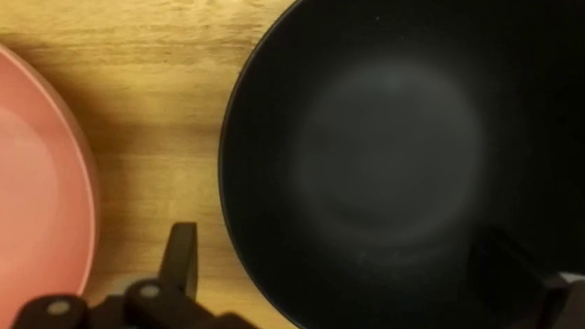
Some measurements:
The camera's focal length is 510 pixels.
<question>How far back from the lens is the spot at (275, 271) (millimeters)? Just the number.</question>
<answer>234</answer>
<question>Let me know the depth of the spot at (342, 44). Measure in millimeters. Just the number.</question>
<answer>249</answer>
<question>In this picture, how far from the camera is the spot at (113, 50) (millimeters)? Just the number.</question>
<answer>262</answer>
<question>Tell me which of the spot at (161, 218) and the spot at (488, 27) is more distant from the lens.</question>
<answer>spot at (161, 218)</answer>
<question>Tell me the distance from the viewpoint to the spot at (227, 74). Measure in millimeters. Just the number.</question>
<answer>268</answer>
